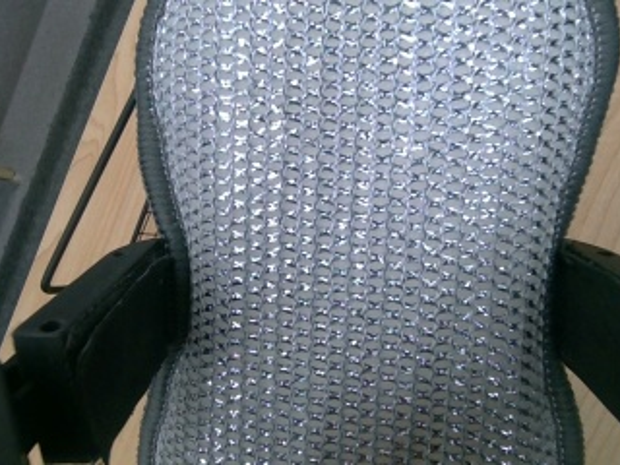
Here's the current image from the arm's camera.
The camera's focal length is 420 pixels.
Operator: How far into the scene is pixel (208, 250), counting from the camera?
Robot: Around 3 inches.
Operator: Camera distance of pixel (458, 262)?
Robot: Around 3 inches.
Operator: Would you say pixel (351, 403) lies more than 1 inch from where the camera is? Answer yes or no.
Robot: Yes.
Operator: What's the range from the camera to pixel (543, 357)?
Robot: Around 3 inches.
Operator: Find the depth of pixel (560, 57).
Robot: Around 3 inches.
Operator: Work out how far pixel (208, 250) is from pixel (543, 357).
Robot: Around 3 inches.
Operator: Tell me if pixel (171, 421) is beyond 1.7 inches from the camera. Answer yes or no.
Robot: Yes.
